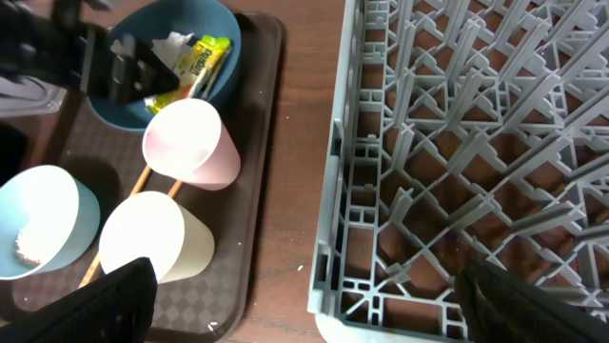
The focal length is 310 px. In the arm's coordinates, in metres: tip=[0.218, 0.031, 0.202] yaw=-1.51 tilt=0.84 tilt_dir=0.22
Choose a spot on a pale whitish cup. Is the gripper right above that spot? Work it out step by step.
Pale whitish cup: pixel (153, 230)
Where the gripper would land: (341, 294)
Error right in the picture ≈ -0.146 m
Error up in the picture ≈ 0.047 m
Picture right, in the arm's axes = (cos(yaw), sin(yaw)) = (cos(-1.51), sin(-1.51)) = (0.061, -0.998)
Picture up, in the arm's axes = (-sin(yaw), cos(yaw)) = (0.998, 0.061)
Move = error right · picture right + error up · picture up = -0.146 · (0.061, -0.998) + 0.047 · (0.998, 0.061) = (0.038, 0.149) m
New position = tip + move = (0.218, 0.031) + (0.038, 0.149) = (0.256, 0.180) m
Distance to move = √(0.038² + 0.149²) = 0.154 m
Lined up (within 0.02 m)? 0.154 ≥ 0.02, so no
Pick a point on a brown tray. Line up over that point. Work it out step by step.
Brown tray: pixel (93, 149)
Where the gripper would land: (341, 294)
Error right in the picture ≈ -0.312 m
Error up in the picture ≈ 0.173 m
Picture right, in the arm's axes = (cos(yaw), sin(yaw)) = (cos(-1.51), sin(-1.51)) = (0.061, -0.998)
Picture up, in the arm's axes = (-sin(yaw), cos(yaw)) = (0.998, 0.061)
Move = error right · picture right + error up · picture up = -0.312 · (0.061, -0.998) + 0.173 · (0.998, 0.061) = (0.154, 0.322) m
New position = tip + move = (0.218, 0.031) + (0.154, 0.322) = (0.372, 0.353) m
Distance to move = √(0.154² + 0.322²) = 0.357 m
Lined up before moving (within 0.02 m)? 0.357 ≥ 0.02, so no
